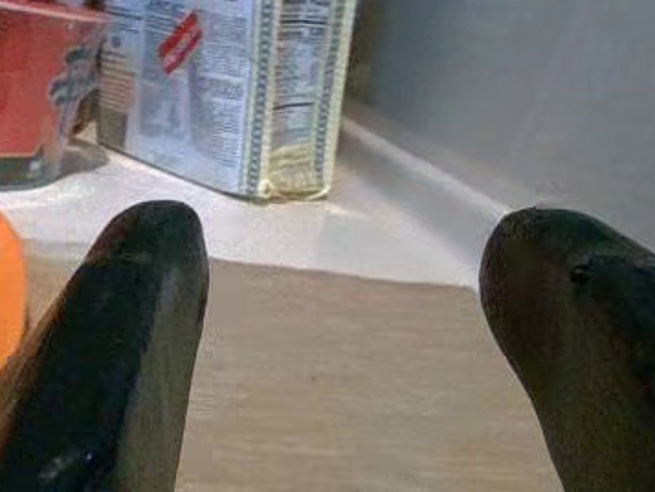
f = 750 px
Prompt: How far does the camera sit from point (112, 287) in inches?
Response: 2.9 inches.

Prompt: How far is point (4, 167) from me, looking through this camera in inches?
Response: 12.4 inches.

Prompt: How much is the distance from point (162, 32) to point (4, 167) in inches?
Response: 4.9 inches.

